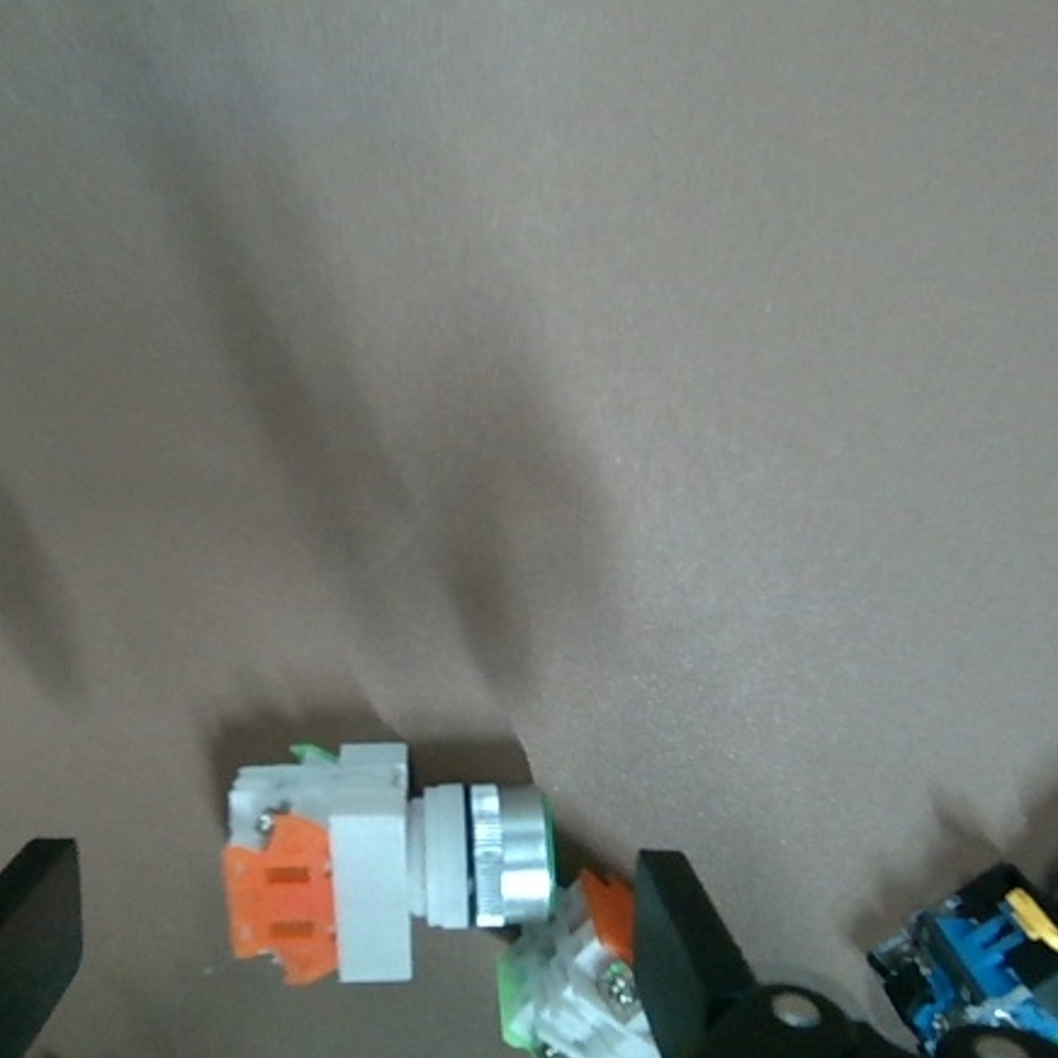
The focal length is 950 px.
Does the orange block at (278, 884) measure less than 0.9 cm from side to side? Write 1 for yes and 0 for no.

0

How far does the camera sit from the orange block at (278, 884), in centimeters? Round it. Leave out the unit.

18

